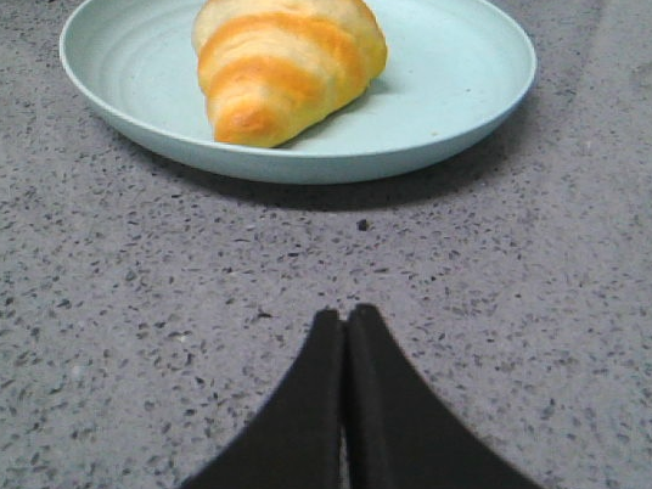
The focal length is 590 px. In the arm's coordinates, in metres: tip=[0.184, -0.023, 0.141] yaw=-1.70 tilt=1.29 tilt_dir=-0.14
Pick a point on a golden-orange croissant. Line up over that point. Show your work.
Golden-orange croissant: pixel (287, 50)
Where the gripper would land: (352, 458)
Error right in the image ≈ -0.021 m
Error up in the image ≈ 0.141 m
Image right, in the arm's axes = (cos(yaw), sin(yaw)) = (cos(-1.70), sin(-1.70)) = (-0.129, -0.992)
Image up, in the arm's axes = (-sin(yaw), cos(yaw)) = (0.992, -0.129)
Move = error right · image right + error up · image up = -0.021 · (-0.129, -0.992) + 0.141 · (0.992, -0.129) = (0.143, 0.003) m
New position = tip + move = (0.184, -0.023) + (0.143, 0.003) = (0.327, -0.020) m
Distance to move = √(0.143² + 0.003²) = 0.143 m
Lined up before the move (within 0.02 m)? 0.143 ≥ 0.02, so no
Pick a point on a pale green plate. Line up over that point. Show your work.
Pale green plate: pixel (468, 71)
Where the gripper would land: (352, 458)
Error right in the image ≈ 0.063 m
Error up in the image ≈ 0.193 m
Image right, in the arm's axes = (cos(yaw), sin(yaw)) = (cos(-1.70), sin(-1.70)) = (-0.129, -0.992)
Image up, in the arm's axes = (-sin(yaw), cos(yaw)) = (0.992, -0.129)
Move = error right · image right + error up · image up = 0.063 · (-0.129, -0.992) + 0.193 · (0.992, -0.129) = (0.183, -0.087) m
New position = tip + move = (0.184, -0.023) + (0.183, -0.087) = (0.367, -0.110) m
Distance to move = √(0.183² + (-0.087)²) = 0.203 m
Lined up before the move (within 0.02 m)? 0.203 ≥ 0.02, so no
